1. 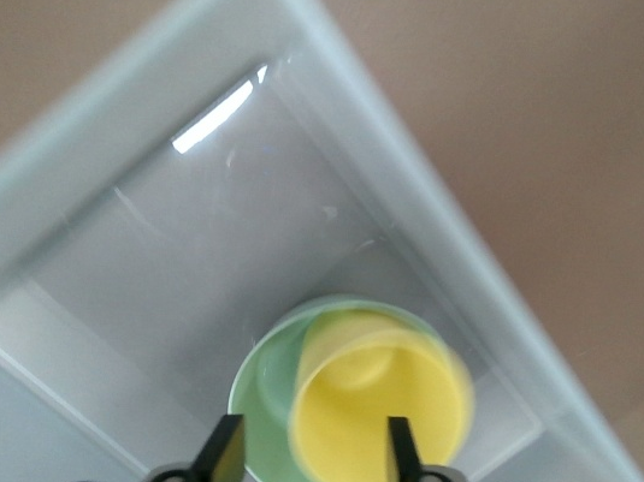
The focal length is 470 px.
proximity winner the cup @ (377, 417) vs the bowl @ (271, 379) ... The cup
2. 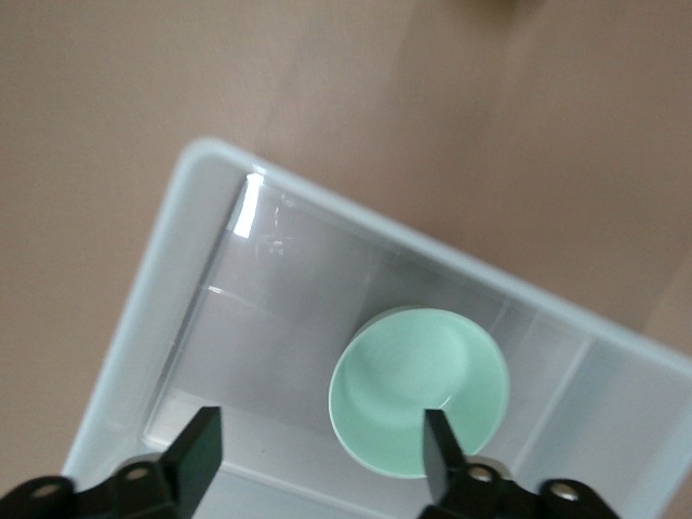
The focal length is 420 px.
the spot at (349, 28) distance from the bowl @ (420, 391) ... 262 mm
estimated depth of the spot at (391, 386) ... 320 mm
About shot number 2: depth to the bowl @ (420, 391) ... 323 mm
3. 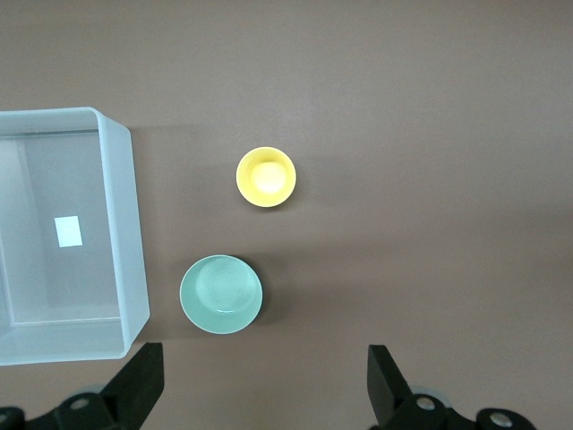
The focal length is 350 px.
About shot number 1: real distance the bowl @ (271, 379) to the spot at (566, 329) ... 188 mm
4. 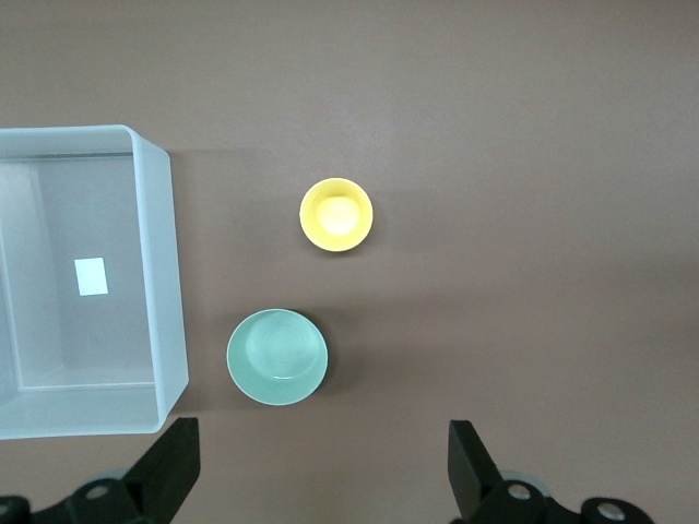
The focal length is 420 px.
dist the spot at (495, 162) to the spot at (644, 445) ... 441 mm
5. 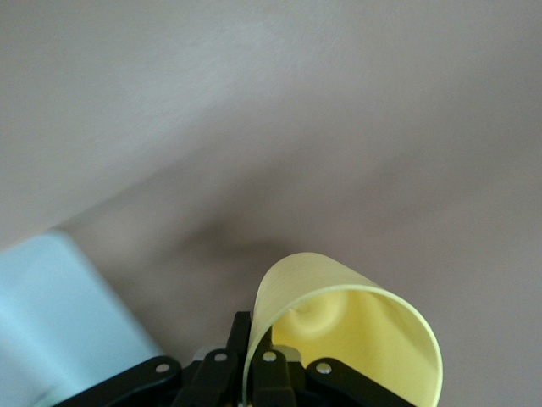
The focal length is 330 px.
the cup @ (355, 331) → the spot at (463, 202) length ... 168 mm
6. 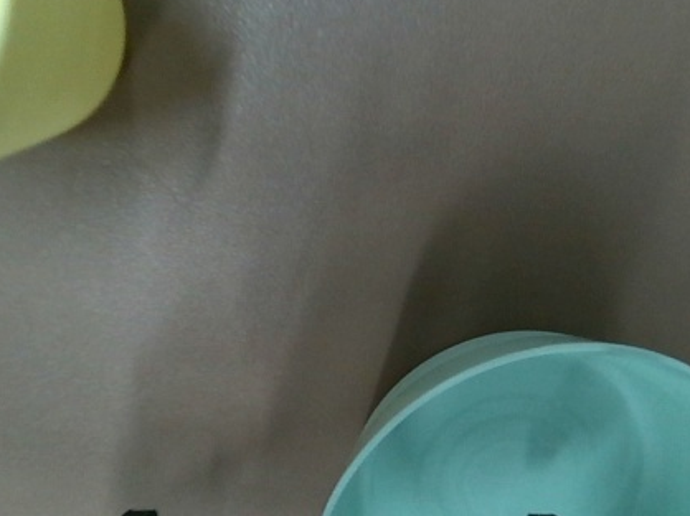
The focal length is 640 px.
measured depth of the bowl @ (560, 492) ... 191 mm
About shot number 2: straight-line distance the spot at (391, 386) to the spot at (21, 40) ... 334 mm
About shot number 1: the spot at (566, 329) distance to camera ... 288 mm
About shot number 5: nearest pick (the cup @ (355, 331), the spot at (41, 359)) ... The cup @ (355, 331)
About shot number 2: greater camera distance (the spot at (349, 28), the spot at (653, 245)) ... The spot at (653, 245)
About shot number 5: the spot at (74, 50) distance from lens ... 207 mm
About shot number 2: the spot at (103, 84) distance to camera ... 264 mm
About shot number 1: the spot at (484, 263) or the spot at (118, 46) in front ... The spot at (118, 46)
